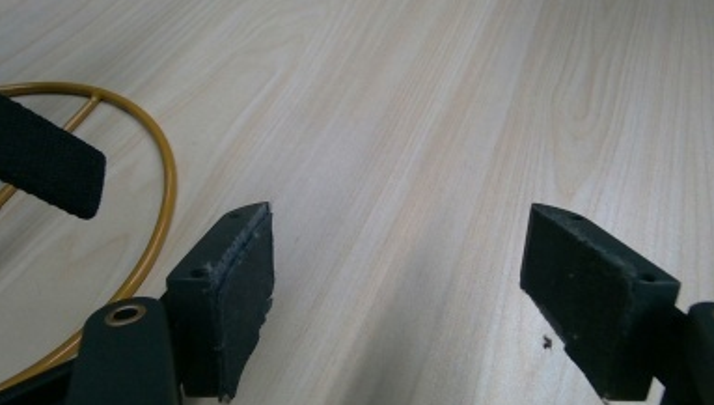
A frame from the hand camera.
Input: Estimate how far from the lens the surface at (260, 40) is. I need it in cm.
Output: Roughly 23.3 centimeters
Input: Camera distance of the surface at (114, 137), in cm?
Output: Roughly 19.5 centimeters
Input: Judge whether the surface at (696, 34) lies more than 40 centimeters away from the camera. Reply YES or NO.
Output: NO
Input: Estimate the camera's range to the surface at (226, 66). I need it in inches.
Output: Roughly 8.7 inches
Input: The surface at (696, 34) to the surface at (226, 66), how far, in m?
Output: Roughly 0.283 meters
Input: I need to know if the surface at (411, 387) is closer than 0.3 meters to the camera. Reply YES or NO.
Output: YES
